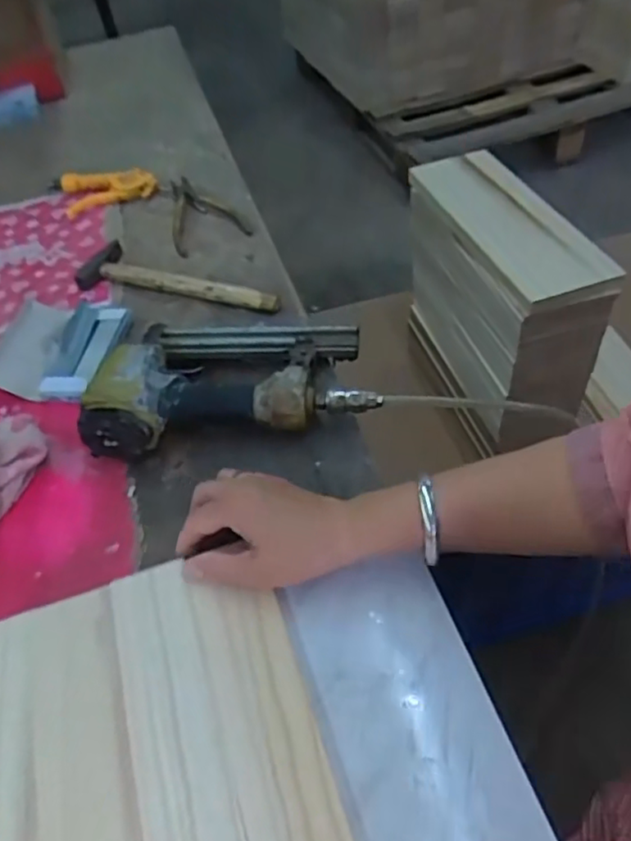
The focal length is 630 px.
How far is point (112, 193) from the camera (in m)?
0.841
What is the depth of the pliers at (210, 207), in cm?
80.0
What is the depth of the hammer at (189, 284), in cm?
70.7
